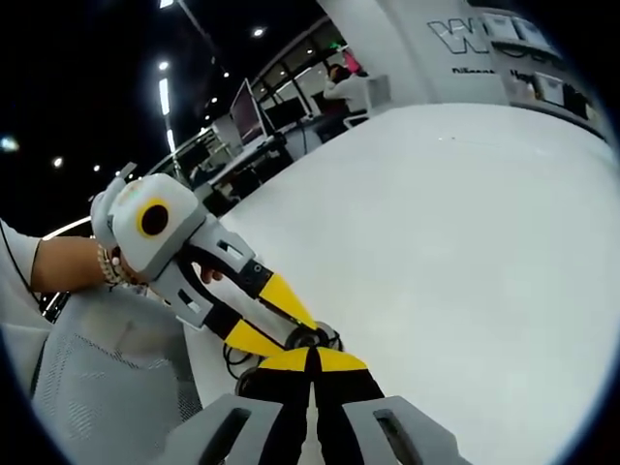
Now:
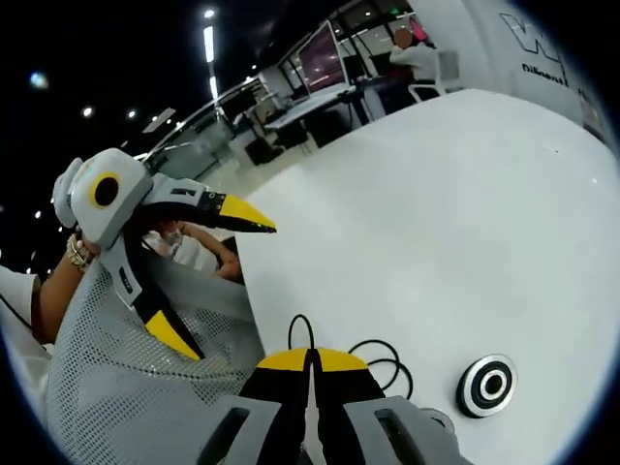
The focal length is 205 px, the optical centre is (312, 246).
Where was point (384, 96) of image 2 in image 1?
[322, 133]
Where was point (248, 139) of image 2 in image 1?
[205, 192]
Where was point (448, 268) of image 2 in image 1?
[298, 270]
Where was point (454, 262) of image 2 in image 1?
[305, 264]
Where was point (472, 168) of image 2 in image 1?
[349, 186]
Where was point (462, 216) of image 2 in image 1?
[322, 229]
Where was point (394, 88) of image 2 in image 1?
[331, 124]
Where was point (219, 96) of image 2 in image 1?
[176, 149]
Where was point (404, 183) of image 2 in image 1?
[289, 215]
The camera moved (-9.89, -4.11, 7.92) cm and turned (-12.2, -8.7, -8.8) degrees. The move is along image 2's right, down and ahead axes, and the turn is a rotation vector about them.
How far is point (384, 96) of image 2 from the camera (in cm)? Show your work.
Same point in image 1: (322, 133)
Lens distortion: too large to triangulate
Depth by eye ≈ 145.8 cm
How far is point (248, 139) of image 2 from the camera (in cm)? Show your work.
Same point in image 1: (205, 192)
Lens distortion: too large to triangulate
Depth by eye ≈ 311.9 cm
